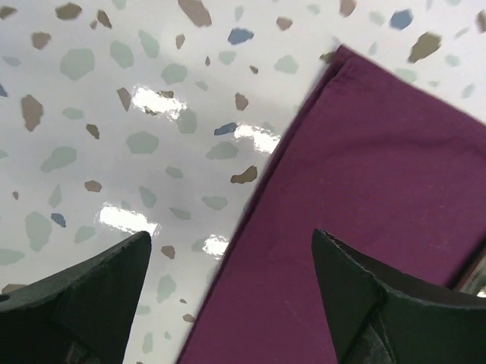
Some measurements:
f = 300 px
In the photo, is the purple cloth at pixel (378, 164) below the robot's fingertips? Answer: No
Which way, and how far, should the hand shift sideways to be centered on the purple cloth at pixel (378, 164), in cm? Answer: Right by 10.4cm
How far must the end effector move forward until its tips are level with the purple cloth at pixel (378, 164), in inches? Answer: 2.8in
